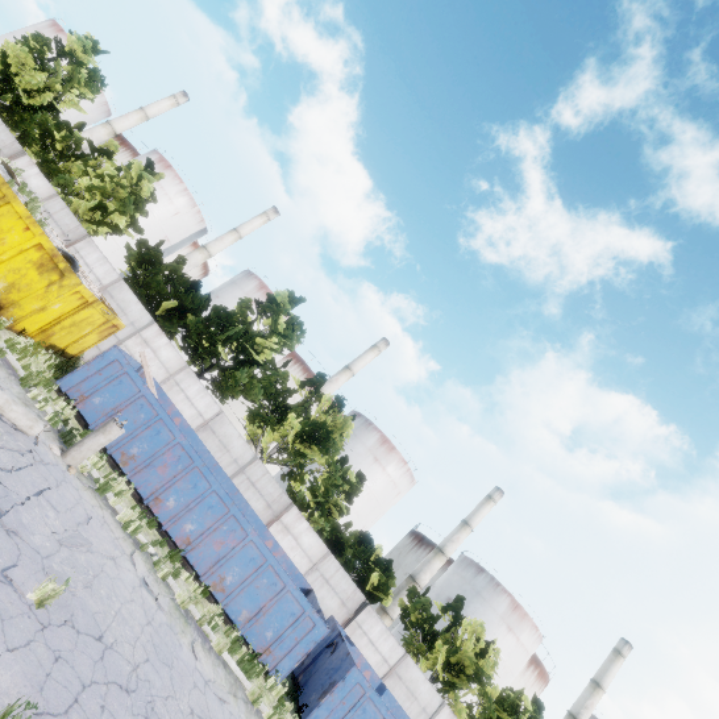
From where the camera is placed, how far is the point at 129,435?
13.7m

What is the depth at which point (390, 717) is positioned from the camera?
45.3 ft

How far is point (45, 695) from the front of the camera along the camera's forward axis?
18.1 ft

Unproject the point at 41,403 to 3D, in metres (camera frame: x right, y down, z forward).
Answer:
(-8.72, 1.18, 11.41)

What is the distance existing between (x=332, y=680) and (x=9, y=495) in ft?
37.6

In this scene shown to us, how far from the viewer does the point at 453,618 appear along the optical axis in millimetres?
25899

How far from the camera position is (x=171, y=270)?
26739 millimetres

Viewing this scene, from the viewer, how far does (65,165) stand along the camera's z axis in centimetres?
2605

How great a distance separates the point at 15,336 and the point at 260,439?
14089 millimetres

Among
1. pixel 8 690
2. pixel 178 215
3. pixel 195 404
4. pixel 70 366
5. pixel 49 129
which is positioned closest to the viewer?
pixel 8 690

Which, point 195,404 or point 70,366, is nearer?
point 70,366

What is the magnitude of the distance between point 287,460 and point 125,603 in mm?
14786

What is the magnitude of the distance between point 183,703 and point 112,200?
26.8 metres

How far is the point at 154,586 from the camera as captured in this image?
1063cm

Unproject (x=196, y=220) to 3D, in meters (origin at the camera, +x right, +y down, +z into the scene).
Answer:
(-23.01, -19.64, 57.78)

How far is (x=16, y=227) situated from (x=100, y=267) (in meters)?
7.49

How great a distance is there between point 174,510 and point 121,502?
2217 millimetres

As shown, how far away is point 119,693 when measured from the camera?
682 cm

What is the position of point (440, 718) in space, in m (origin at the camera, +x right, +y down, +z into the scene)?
(3.71, 16.67, 20.66)

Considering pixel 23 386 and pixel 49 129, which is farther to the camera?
pixel 49 129

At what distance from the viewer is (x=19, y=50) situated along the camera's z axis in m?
22.9

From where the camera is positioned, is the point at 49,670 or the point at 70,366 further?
the point at 70,366

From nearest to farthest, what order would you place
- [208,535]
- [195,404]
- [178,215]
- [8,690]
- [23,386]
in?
[8,690] < [23,386] < [208,535] < [195,404] < [178,215]
